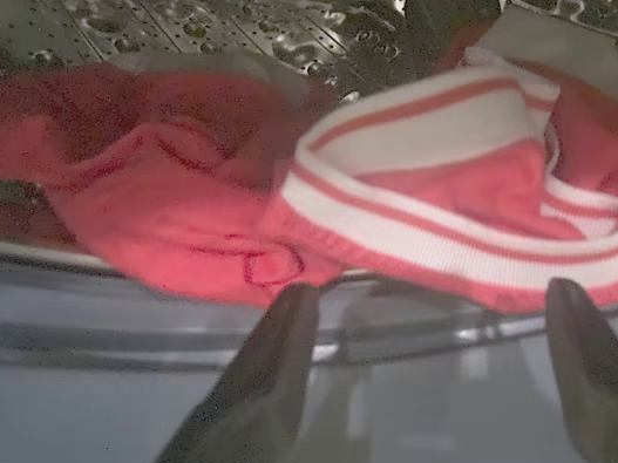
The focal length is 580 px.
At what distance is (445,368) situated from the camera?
162 millimetres

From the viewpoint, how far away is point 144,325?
0.660 feet

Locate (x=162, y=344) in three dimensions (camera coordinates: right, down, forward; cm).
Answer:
(-4.5, 3.6, 19.8)

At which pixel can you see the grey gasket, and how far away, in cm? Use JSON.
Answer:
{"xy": [52, 409], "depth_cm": 18.7}

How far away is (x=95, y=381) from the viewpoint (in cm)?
19.1

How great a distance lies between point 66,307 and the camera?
0.205 m

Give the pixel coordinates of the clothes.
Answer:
[405,185]

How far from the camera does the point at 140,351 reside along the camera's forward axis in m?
0.196

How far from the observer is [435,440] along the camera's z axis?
6.12 inches

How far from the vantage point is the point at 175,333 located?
0.650ft

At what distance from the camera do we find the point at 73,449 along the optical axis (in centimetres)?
18.2

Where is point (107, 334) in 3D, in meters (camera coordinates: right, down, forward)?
(-0.062, 0.033, 0.200)
